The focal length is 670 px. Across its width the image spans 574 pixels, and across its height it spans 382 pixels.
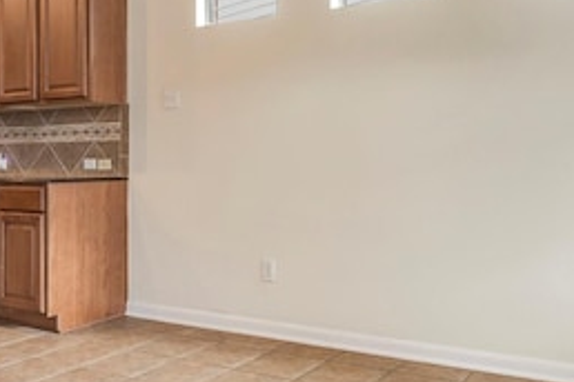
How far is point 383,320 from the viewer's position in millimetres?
3525

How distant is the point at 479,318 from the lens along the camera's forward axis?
3.26 meters

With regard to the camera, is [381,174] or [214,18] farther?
[214,18]

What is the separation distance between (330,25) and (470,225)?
1.28m

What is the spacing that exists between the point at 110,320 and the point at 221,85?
164 centimetres

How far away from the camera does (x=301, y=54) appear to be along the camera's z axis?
12.0 feet

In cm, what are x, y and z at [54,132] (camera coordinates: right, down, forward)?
(-164, -43, 473)

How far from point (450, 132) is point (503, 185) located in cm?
36

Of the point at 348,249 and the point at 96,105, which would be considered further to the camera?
the point at 96,105

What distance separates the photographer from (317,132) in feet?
11.9

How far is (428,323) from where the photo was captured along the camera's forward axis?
3398 millimetres

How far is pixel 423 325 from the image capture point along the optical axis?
134 inches

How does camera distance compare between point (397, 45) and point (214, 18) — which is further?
point (214, 18)

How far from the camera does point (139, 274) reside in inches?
173

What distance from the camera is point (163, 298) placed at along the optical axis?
4.28m

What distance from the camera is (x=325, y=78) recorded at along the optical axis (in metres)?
3.58

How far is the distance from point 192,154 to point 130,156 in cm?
52

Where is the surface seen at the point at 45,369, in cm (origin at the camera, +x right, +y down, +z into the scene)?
(-116, 85, 332)

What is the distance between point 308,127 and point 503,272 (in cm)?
125

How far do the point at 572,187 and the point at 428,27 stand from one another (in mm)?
1016

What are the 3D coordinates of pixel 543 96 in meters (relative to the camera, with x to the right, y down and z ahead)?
(1.16, -0.43, 3.01)

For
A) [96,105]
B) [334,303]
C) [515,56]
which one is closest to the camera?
[515,56]

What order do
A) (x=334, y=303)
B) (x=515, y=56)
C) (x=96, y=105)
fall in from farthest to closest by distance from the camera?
(x=96, y=105), (x=334, y=303), (x=515, y=56)
